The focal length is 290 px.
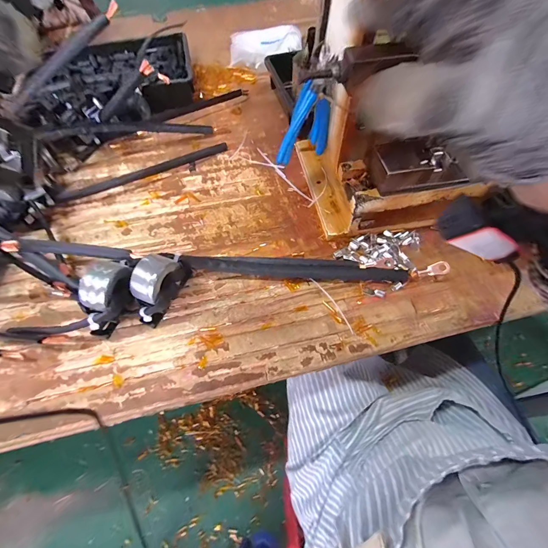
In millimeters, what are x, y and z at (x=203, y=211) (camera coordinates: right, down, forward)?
(-126, -113, 516)

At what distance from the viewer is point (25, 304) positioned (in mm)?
424

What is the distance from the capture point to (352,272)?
17.30 inches

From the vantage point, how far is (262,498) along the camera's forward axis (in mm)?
877

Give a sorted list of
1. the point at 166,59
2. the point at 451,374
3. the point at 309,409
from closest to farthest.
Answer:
the point at 309,409 < the point at 451,374 < the point at 166,59

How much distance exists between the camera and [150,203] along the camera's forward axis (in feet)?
1.729

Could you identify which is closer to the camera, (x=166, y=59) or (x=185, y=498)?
(x=166, y=59)

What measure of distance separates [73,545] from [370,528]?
110.0cm

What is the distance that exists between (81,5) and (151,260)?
3.527ft

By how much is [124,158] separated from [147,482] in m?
0.941

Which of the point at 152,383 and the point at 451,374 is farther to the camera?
the point at 451,374

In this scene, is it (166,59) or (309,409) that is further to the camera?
(166,59)

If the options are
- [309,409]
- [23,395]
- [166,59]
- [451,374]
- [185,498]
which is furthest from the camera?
[185,498]

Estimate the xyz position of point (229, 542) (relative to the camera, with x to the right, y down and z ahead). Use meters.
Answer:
(-0.126, 0.766, 0.821)

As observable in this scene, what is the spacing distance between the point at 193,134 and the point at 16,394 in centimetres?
54.3

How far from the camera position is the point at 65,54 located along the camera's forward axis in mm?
476

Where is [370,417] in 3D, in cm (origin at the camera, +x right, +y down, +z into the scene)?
(14.7, 21.8, 44.0)

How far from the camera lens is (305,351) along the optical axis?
38.3cm

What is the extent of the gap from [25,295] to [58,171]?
0.267 metres

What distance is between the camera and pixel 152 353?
388 millimetres

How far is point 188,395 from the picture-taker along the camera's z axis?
35.7 cm

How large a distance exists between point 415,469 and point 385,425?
13.1 cm

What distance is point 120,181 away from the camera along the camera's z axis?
55.6cm
